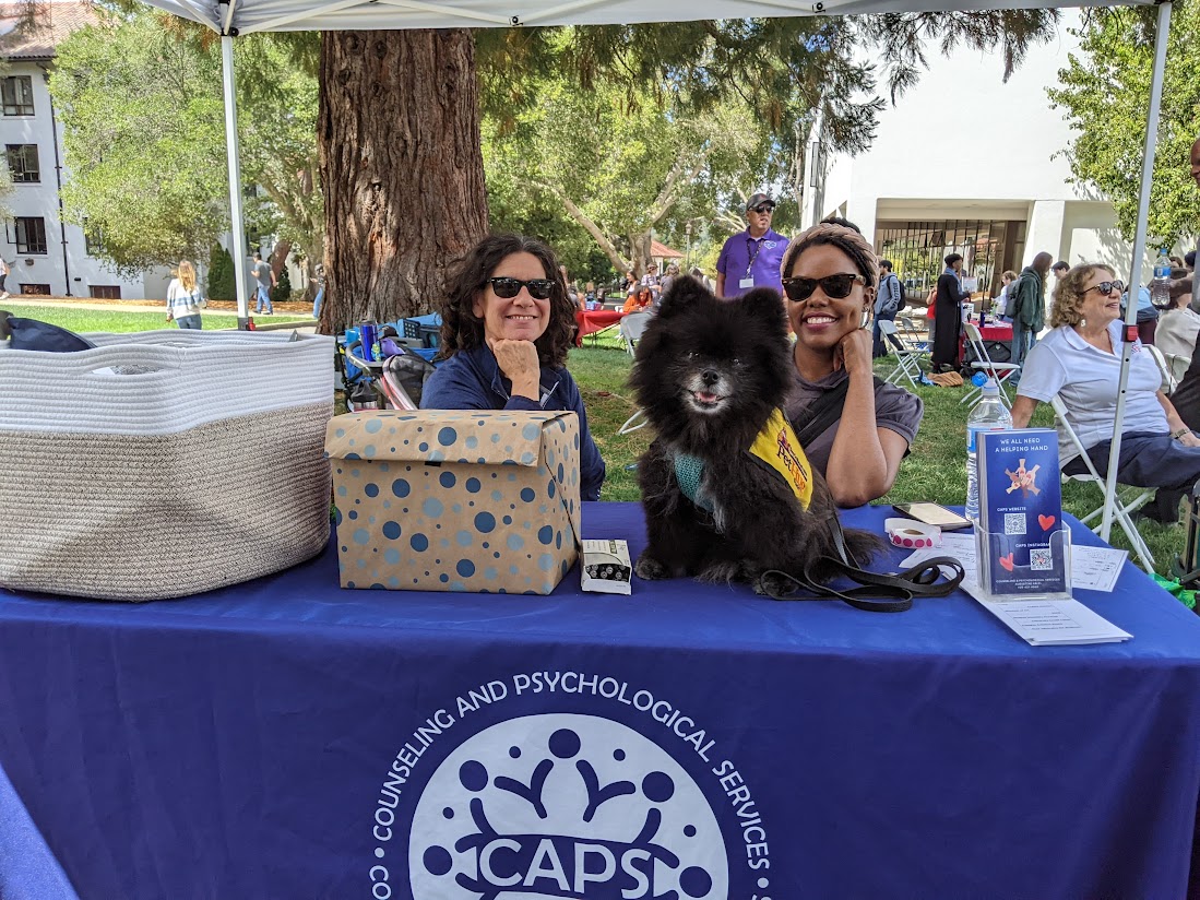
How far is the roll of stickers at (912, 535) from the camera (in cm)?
189.5
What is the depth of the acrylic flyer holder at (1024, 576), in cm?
151.0
